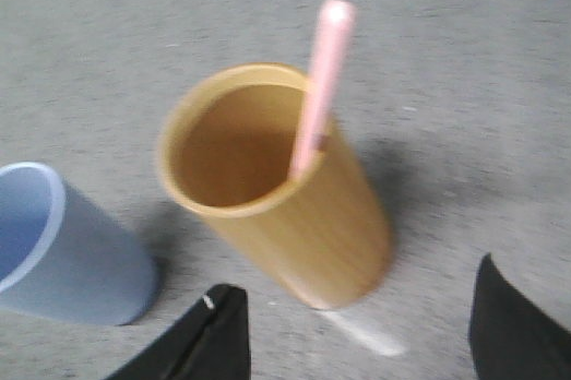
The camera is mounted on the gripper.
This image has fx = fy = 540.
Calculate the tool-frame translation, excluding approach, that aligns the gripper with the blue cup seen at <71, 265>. Left: 15.0 cm, then down: 7.7 cm.
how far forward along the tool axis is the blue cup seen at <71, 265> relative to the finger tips Approximately 15.4 cm.
